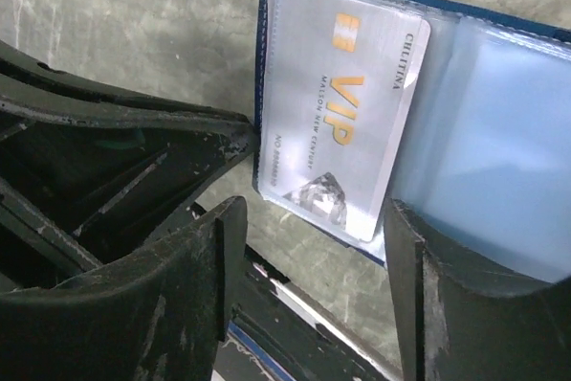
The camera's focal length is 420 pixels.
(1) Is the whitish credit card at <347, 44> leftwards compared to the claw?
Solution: Nope.
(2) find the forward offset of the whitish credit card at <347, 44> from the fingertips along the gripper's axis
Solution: 0.034 meters.
